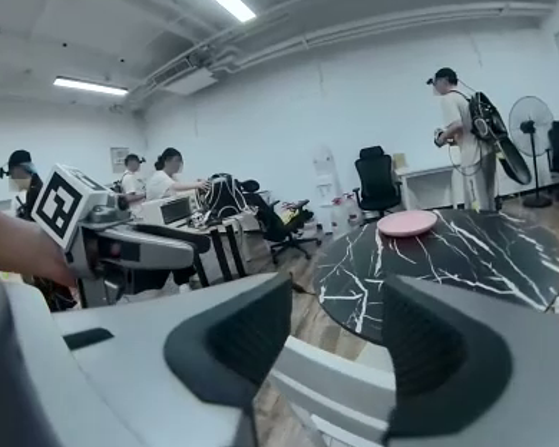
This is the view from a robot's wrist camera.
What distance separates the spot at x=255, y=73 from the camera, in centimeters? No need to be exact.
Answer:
318 cm
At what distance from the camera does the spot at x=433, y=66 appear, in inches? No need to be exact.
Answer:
77 in
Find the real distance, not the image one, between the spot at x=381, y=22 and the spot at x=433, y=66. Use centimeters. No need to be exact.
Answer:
100 cm
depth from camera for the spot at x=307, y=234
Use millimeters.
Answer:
3115 mm
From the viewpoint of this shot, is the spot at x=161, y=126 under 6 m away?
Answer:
Yes
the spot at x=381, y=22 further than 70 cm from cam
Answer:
Yes
